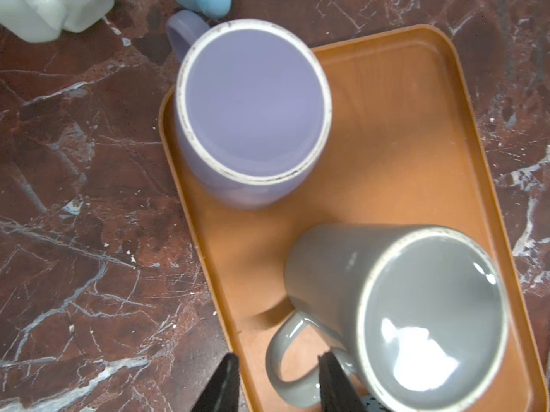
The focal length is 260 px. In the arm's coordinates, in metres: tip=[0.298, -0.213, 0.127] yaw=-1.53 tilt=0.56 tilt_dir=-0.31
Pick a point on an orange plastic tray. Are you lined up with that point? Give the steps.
Orange plastic tray: at (401, 170)
Spot straight below the gripper: (246, 298)
Offset right in the image ~ 0.140 m
Offset up in the image ~ 0.101 m
Image right, in the arm's axes = (cos(yaw), sin(yaw)) = (cos(-1.53), sin(-1.53)) = (0.041, -0.999)
Image up, in the arm's axes = (-sin(yaw), cos(yaw)) = (0.999, 0.041)
Move = offset right * image right + offset up * image up = 0.140 * (0.041, -0.999) + 0.101 * (0.999, 0.041) = (0.107, -0.136) m
New position = tip + move = (0.298, -0.213) + (0.107, -0.136) = (0.405, -0.349) m
Distance to move = sqrt(0.107**2 + (-0.136)**2) = 0.173 m
Lined up (within 0.02 m)? 0.173 >= 0.02, so no
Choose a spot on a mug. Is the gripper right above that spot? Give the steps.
Mug: at (254, 103)
Spot straight below the gripper: (246, 298)
Offset right in the image ~ -0.005 m, after correcting for the viewing angle (in raw pixels, the point is right of the landing spot)
Offset up in the image ~ 0.105 m
Image right, in the arm's axes = (cos(yaw), sin(yaw)) = (cos(-1.53), sin(-1.53)) = (0.041, -0.999)
Image up, in the arm's axes = (-sin(yaw), cos(yaw)) = (0.999, 0.041)
Move = offset right * image right + offset up * image up = -0.005 * (0.041, -0.999) + 0.105 * (0.999, 0.041) = (0.105, 0.009) m
New position = tip + move = (0.298, -0.213) + (0.105, 0.009) = (0.403, -0.204) m
Distance to move = sqrt(0.105**2 + 0.009**2) = 0.105 m
Lined up (within 0.02 m)? 0.105 >= 0.02, so no
